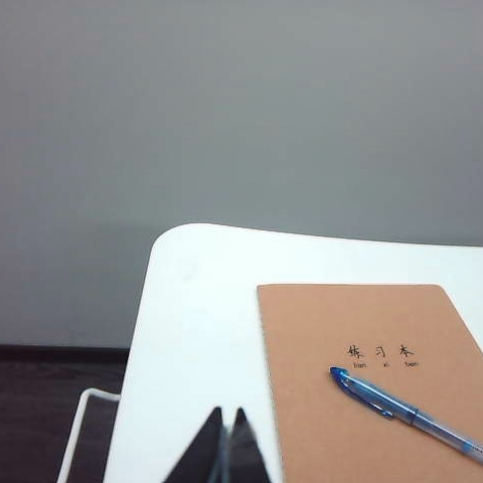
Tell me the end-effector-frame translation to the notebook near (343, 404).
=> right: 0.059 meters, down: 0.178 meters and forward: 0.165 meters
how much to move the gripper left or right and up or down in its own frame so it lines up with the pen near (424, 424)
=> right: 0.112 meters and down: 0.181 meters
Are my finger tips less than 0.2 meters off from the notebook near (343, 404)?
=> nope
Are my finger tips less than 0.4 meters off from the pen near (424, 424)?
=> yep
